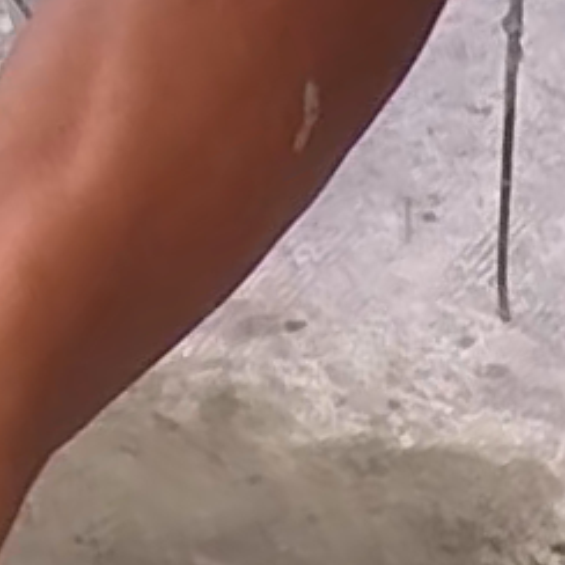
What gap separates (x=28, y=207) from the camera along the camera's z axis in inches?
9.89

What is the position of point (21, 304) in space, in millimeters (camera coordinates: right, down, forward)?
(-47, 4, 237)

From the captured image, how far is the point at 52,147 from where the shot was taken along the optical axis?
260 millimetres

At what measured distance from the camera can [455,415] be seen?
133.5cm

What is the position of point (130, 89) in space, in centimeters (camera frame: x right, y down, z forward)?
(-3.1, -4.0, 26.9)

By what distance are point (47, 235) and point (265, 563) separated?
3.321 feet

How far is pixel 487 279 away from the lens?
1.420 meters

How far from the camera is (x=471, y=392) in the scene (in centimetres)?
134.8

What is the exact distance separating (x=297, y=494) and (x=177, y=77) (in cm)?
103.0

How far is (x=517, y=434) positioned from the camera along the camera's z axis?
1.315 m

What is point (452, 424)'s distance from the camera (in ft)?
4.355

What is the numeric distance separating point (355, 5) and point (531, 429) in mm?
1067

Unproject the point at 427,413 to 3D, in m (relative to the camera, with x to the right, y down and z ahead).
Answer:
(0.148, 0.133, 1.335)

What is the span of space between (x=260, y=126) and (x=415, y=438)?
42.02 inches

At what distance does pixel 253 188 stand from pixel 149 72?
0.114 feet

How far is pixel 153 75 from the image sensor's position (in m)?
0.271

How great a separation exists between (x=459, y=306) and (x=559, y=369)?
12.5cm

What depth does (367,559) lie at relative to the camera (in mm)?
1243
